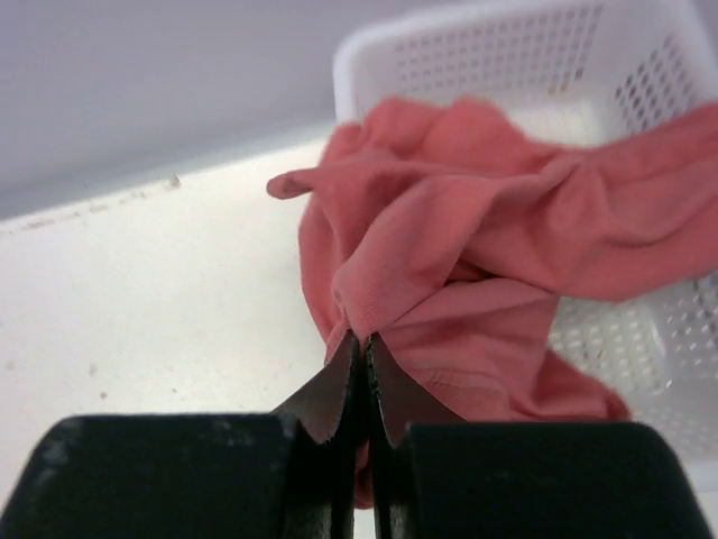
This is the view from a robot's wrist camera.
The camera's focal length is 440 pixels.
true distance point x=290, y=298 to point x=626, y=153 (inches) ... 12
d_depth(point x=277, y=144, point x=626, y=153) (inches) ... 5
point x=277, y=144–point x=668, y=277 distance (inches) ... 14
